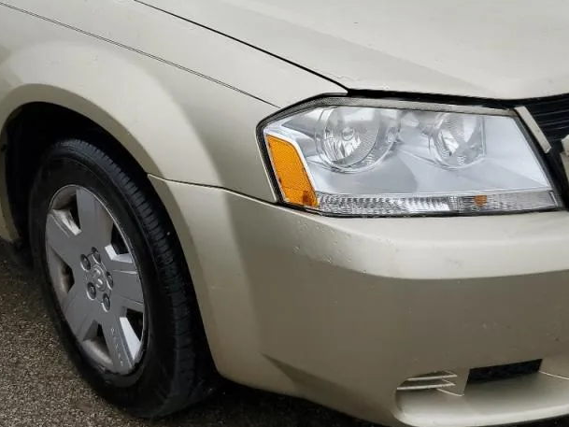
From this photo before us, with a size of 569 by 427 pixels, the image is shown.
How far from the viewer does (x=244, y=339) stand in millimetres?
2233

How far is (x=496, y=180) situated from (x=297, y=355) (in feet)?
1.84

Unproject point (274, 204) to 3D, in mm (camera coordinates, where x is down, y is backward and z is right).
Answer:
(-20, -2060, -21)

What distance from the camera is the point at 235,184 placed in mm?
2111

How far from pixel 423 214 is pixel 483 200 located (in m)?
0.13

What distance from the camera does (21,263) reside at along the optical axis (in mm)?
3103

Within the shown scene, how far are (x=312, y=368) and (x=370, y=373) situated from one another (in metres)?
0.14

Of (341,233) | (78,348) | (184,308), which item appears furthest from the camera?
(78,348)

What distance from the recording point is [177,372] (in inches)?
95.7

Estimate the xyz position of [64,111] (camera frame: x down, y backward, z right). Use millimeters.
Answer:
(-268, -2604, -578)

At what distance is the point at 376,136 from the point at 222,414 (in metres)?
1.02

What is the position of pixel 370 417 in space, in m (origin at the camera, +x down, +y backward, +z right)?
(0.44, -2.17, 0.18)

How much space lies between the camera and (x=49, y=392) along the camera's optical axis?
2.86 m

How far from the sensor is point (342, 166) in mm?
2054

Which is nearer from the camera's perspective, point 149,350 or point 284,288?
point 284,288

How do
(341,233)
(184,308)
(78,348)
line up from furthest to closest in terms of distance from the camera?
(78,348) > (184,308) > (341,233)

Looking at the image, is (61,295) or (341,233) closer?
(341,233)

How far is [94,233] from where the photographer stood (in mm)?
2568

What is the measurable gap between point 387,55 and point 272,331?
0.64m

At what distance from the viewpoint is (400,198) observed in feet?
6.68

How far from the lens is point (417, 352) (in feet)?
6.65

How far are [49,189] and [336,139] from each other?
1.00 metres
